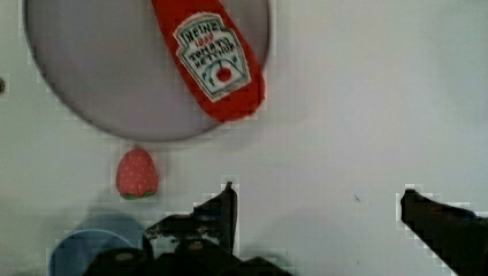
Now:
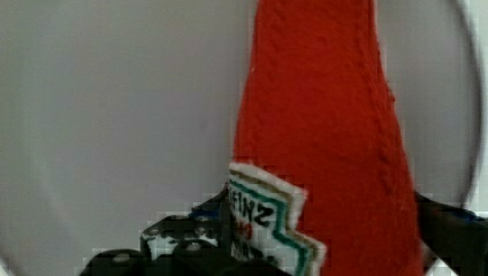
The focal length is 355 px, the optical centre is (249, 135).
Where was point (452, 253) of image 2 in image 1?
on the gripper
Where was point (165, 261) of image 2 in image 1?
on the gripper
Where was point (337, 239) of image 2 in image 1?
out of view
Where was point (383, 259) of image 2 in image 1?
out of view
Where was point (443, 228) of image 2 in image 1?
on the gripper
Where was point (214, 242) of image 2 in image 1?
on the gripper
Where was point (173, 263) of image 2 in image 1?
on the gripper
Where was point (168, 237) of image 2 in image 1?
on the gripper
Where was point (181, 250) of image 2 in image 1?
on the gripper
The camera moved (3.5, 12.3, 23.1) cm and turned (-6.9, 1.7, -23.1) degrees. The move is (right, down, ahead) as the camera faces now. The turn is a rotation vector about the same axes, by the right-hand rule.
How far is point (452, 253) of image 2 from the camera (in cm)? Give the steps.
Same point in image 1: it moves with the camera, so can't triangulate
Depth by eye ≈ 13.7 cm
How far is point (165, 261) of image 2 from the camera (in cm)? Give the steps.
Same point in image 1: it moves with the camera, so can't triangulate
Depth by eye ≈ 10.2 cm
